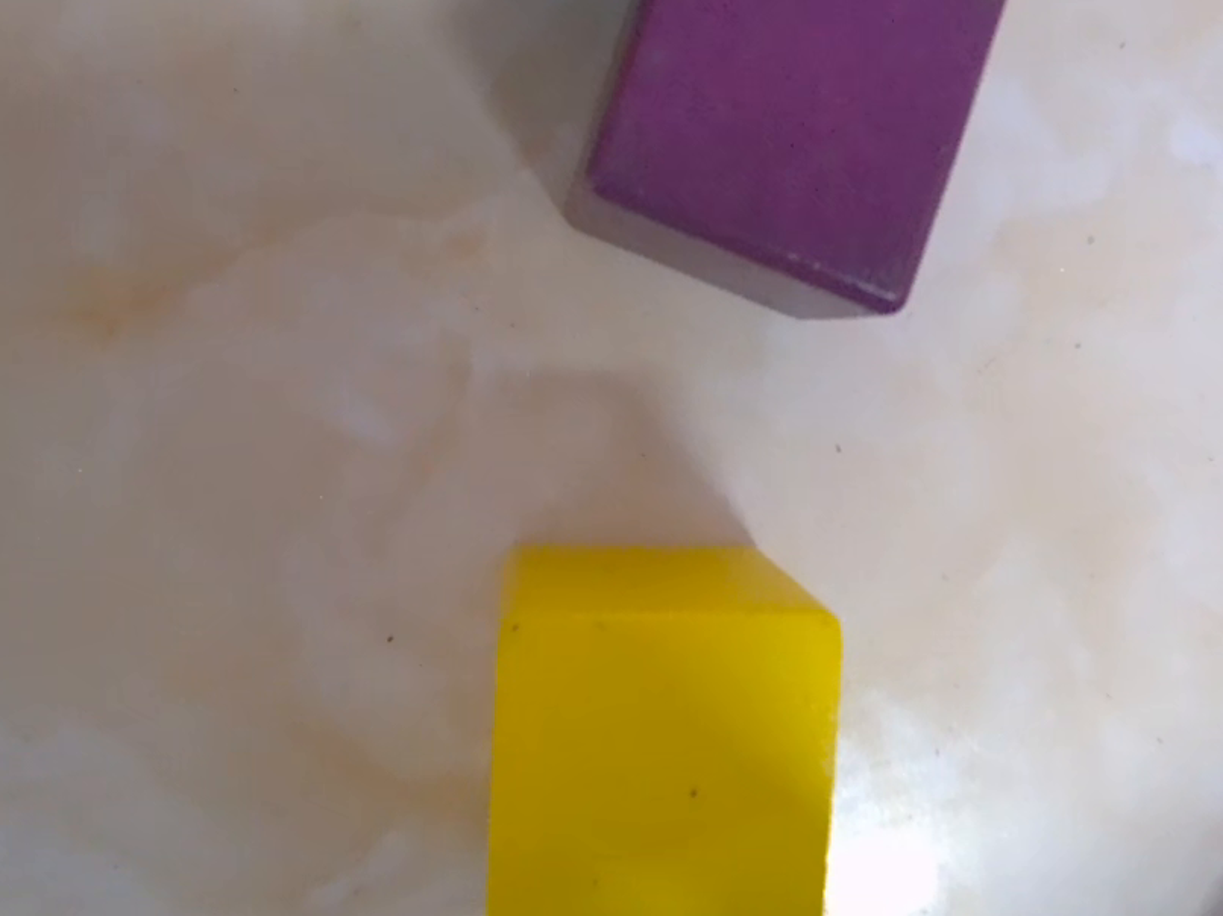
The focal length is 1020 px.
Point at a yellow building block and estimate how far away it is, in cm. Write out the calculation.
Position in the image: (663, 652)
Endpoints: (491, 760), (832, 771)
Apparent span = sqrt((832 - 491)^2 + (771 - 760)^2) = 341 px
Physical span ≈ 3.0 cm
Distance from the camera = focal length * physical span / apparent span = 1020 * 3.0 / 341 = 9.0 cm
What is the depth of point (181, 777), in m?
0.108
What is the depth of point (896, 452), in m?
0.121
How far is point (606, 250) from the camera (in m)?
0.112
